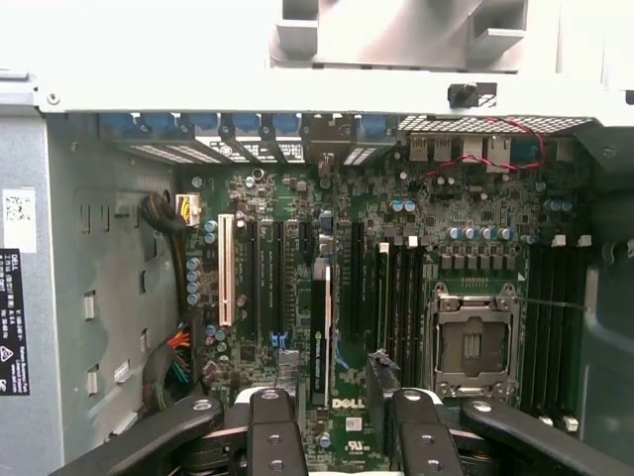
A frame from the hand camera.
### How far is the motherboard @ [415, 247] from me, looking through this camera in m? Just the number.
0.299

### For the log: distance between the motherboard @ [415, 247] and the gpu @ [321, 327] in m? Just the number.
0.106

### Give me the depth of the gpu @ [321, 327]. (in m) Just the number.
0.238

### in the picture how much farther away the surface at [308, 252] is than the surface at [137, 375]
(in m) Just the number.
0.065

